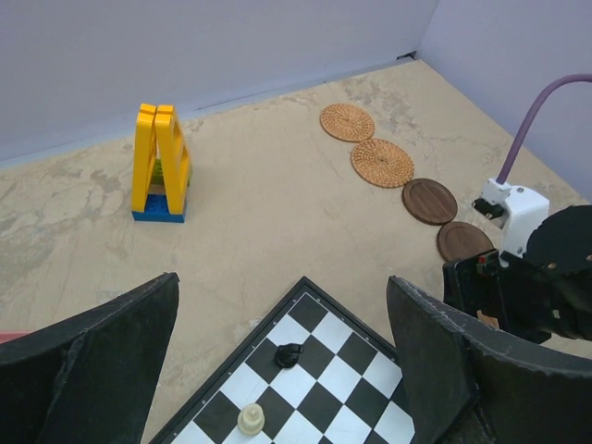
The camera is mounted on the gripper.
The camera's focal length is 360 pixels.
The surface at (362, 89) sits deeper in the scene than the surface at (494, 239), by 0.164 m.
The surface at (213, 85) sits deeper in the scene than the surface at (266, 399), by 0.254 m.
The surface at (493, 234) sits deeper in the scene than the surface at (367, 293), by 0.090 m.
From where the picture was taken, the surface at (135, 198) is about 0.442 m away.
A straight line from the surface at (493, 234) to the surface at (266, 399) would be 0.419 m long.
